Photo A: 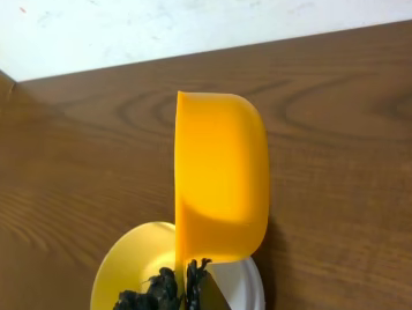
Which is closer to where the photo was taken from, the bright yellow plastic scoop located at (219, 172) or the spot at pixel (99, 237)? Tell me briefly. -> I'd say the bright yellow plastic scoop located at (219, 172).
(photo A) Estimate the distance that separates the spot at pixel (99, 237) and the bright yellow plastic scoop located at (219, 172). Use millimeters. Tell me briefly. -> Close to 425 mm.
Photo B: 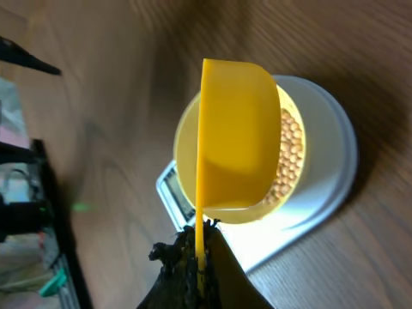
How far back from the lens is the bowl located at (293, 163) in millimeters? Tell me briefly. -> Its depth is about 232 mm.
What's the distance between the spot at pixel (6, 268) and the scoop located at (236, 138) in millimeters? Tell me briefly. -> Estimated: 1769 mm.
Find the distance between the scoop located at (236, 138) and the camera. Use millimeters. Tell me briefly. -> I'd estimate 96 mm.
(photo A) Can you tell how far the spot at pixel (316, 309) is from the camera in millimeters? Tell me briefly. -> The spot at pixel (316, 309) sits about 307 mm away.
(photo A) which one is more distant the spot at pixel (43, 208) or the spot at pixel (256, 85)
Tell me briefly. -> The spot at pixel (43, 208) is deeper.
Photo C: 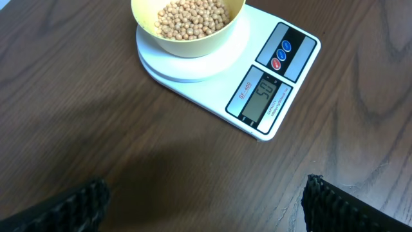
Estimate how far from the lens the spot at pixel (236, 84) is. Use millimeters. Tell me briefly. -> It's 246 mm away.
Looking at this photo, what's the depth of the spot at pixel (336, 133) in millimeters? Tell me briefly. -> About 237 mm from the camera.
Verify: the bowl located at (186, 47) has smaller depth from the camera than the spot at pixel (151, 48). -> Yes
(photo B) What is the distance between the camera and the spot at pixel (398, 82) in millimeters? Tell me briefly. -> The spot at pixel (398, 82) sits about 231 mm away.
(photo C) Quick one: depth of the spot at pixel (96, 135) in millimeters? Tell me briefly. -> That's 262 mm.
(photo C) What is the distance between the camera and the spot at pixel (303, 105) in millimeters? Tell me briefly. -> About 251 mm from the camera.
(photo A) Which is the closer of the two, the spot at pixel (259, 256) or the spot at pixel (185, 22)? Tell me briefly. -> The spot at pixel (259, 256) is the nearer one.
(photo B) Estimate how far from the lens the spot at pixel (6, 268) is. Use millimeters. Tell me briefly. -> About 1386 mm from the camera.
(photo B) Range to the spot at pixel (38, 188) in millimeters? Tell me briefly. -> 566 mm from the camera.
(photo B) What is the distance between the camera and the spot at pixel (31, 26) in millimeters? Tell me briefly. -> It's 767 mm away.
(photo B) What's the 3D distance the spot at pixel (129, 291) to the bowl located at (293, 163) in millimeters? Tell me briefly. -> 316 mm or so.
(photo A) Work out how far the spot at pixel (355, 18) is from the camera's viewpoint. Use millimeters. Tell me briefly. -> Estimated at 423 mm.
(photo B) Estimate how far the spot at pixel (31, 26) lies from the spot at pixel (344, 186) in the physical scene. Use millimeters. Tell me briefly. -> I get 906 mm.
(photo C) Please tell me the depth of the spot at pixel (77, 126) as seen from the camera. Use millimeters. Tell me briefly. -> 268 mm from the camera.
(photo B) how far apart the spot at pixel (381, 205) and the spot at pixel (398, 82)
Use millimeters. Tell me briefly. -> Roughly 100 mm.
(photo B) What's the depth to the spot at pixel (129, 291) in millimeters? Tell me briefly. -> Its depth is about 401 mm.
